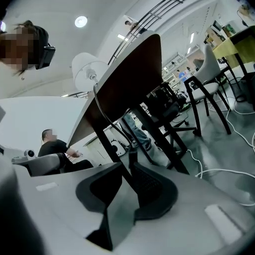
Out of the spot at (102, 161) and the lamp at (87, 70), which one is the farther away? Looks like the spot at (102, 161).
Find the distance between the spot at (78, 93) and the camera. Depth: 12.7 feet.
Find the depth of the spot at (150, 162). It's about 3.0 feet away.
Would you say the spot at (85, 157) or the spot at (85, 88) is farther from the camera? The spot at (85, 157), it's more distant.
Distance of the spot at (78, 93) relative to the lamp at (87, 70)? Close to 15.7 feet.
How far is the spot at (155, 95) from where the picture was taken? It's about 3.6 feet away.
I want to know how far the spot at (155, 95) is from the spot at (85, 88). Close to 3.4 feet.
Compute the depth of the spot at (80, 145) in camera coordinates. It's about 5.8 feet away.
